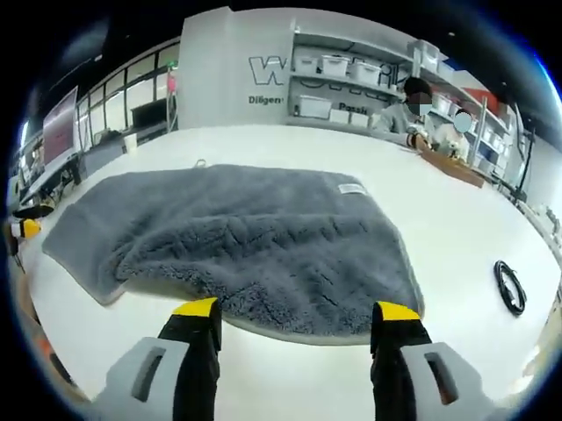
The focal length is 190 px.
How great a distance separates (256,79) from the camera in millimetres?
2048

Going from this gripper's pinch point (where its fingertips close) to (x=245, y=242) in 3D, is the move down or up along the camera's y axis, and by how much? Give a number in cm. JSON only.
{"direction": "up", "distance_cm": 3.2}

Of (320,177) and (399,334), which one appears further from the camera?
(320,177)

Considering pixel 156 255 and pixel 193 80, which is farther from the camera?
pixel 193 80

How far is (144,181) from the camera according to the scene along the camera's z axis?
0.992 feet

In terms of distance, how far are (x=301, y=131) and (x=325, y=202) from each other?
2.335 ft

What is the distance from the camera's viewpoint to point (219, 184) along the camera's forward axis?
0.291m

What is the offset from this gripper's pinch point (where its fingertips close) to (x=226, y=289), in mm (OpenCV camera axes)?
(-61, 1, 5)

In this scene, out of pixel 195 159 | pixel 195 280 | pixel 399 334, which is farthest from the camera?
pixel 195 159

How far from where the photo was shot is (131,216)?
20.2cm

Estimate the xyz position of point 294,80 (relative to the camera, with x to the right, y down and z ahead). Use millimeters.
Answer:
(72, -1904, 2044)

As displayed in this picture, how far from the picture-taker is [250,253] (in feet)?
0.574

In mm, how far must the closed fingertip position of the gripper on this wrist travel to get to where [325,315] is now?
28

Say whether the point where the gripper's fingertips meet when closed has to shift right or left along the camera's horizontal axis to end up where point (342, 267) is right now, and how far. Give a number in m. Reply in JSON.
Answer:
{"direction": "right", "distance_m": 0.041}

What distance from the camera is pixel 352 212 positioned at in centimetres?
25.3

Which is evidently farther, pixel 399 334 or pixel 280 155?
pixel 280 155

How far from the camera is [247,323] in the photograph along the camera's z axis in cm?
12.4

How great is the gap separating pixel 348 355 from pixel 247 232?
0.477 ft

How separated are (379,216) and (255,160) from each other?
307 mm

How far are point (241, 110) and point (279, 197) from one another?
2.641 metres

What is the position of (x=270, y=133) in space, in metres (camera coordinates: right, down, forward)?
(-0.080, -0.365, 0.741)

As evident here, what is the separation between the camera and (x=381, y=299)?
14.1 cm

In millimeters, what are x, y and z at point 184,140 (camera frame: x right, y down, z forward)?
(-453, -337, 663)

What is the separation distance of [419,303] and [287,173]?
0.982 ft

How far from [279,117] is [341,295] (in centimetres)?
270.0

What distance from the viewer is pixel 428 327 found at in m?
0.118

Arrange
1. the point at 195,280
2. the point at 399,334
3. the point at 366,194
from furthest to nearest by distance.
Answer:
1. the point at 366,194
2. the point at 195,280
3. the point at 399,334
